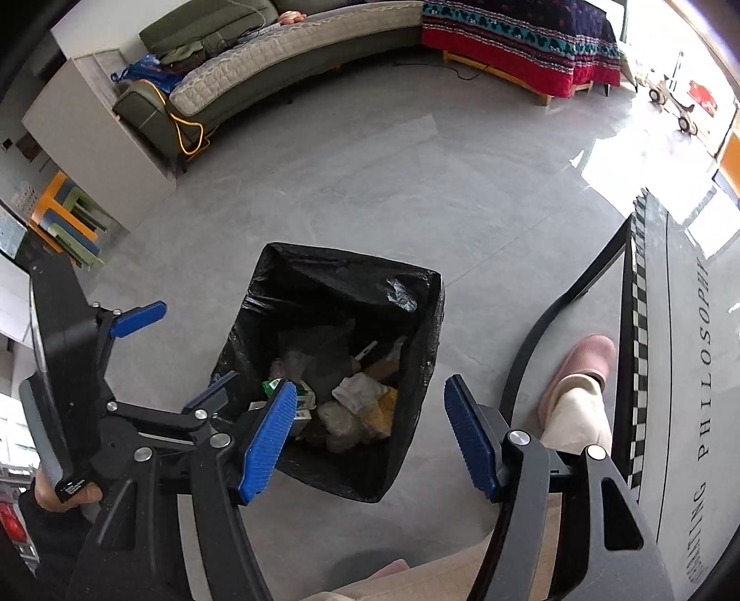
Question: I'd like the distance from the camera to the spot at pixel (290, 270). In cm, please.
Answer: Looks like 49 cm.

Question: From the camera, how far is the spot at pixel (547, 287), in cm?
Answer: That's 60 cm.

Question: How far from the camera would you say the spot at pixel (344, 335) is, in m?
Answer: It's about 0.56 m away.

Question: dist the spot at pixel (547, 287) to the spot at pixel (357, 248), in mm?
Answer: I'd say 495 mm.

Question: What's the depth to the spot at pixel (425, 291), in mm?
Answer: It's 413 mm away.

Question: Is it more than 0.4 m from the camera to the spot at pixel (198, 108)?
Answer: yep

